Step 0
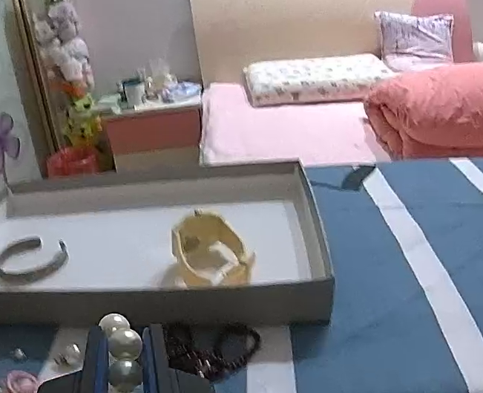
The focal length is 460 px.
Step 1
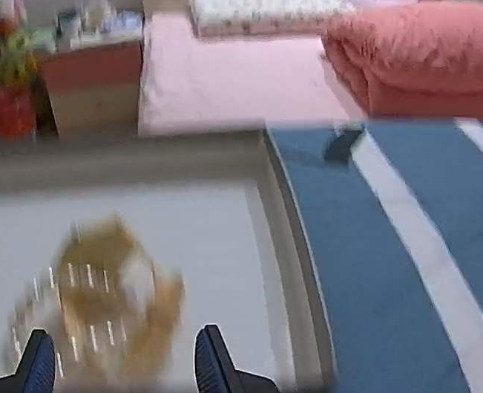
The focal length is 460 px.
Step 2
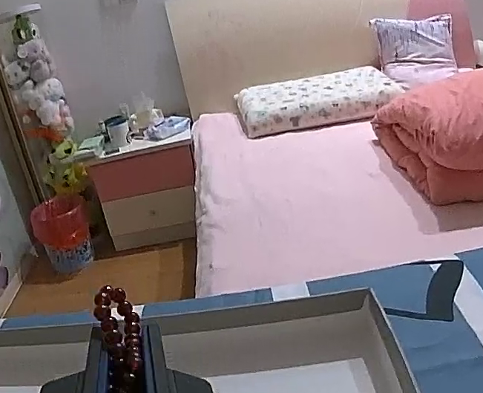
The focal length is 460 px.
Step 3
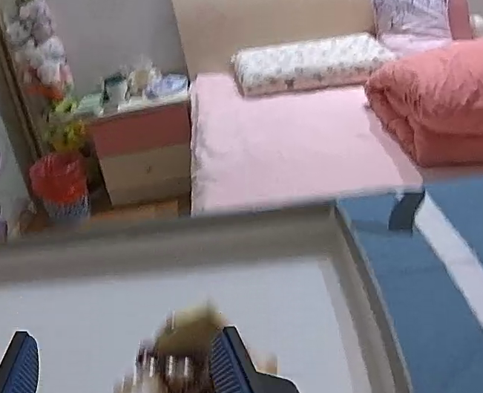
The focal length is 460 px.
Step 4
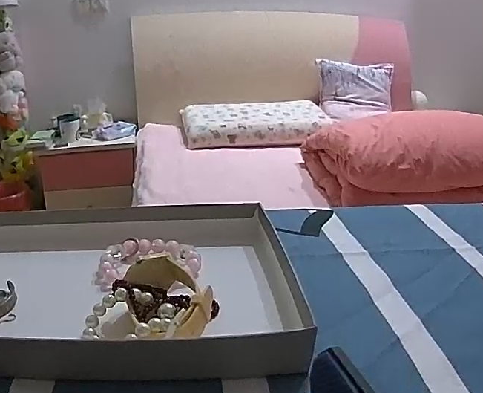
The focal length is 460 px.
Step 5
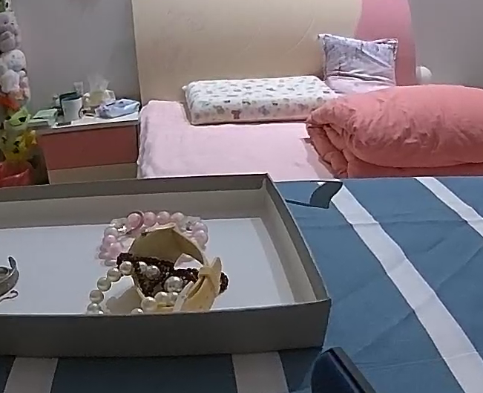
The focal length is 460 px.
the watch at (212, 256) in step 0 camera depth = 360 millimeters.
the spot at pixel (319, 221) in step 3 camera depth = 333 millimeters.
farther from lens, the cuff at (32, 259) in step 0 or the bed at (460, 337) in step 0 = The cuff.
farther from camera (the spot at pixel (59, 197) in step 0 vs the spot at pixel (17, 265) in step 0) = The spot at pixel (59, 197) in step 0.
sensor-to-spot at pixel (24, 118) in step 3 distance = 2125 millimeters.
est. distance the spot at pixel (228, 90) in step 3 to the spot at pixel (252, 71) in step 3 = 157 millimeters.
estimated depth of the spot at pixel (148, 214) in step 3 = 1960 millimeters.
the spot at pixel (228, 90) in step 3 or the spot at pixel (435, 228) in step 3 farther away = The spot at pixel (228, 90) in step 3.
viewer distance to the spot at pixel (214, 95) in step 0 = 2048 millimeters.
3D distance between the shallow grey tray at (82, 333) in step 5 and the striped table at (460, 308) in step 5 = 255 millimeters.
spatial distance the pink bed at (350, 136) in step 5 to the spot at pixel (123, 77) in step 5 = 1339 millimeters.
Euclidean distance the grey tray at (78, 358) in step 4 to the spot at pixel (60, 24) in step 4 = 2181 millimeters.
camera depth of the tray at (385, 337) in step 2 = 244 millimeters.
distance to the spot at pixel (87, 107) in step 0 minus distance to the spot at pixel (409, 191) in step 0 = 1687 millimeters.
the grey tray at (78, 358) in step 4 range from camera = 240 millimeters.
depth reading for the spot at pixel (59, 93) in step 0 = 2107 millimeters.
